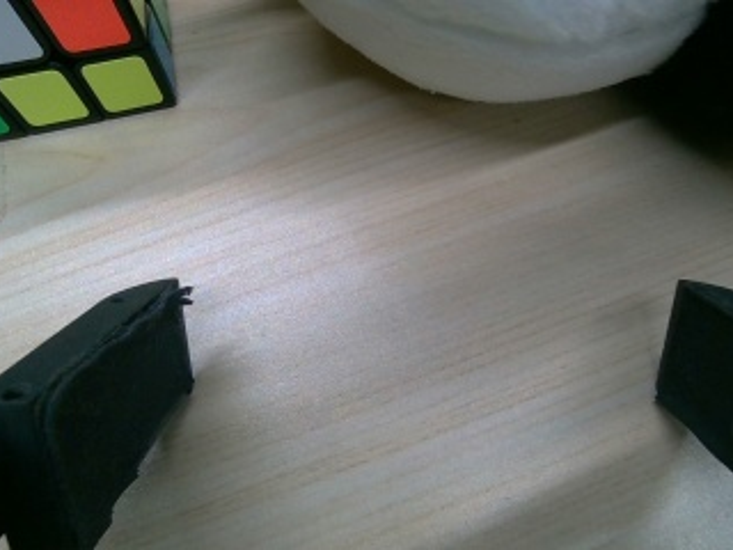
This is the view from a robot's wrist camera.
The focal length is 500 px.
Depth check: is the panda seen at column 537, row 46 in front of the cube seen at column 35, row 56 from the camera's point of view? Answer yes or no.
yes
